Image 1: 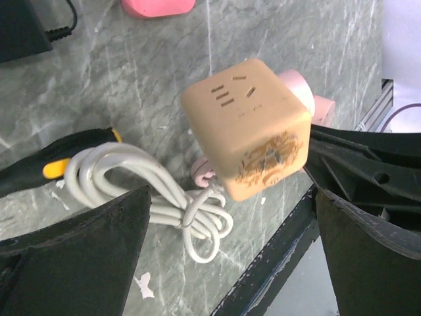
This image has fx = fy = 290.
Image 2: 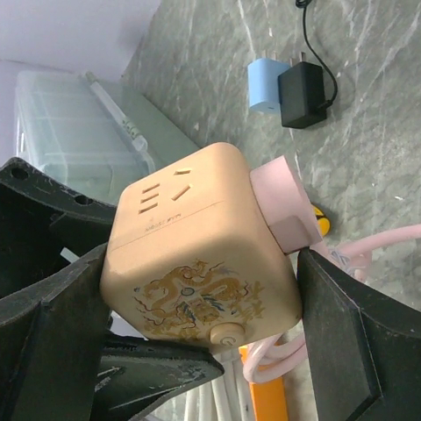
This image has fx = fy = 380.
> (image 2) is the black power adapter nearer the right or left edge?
Right.
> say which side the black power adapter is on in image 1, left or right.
Left.
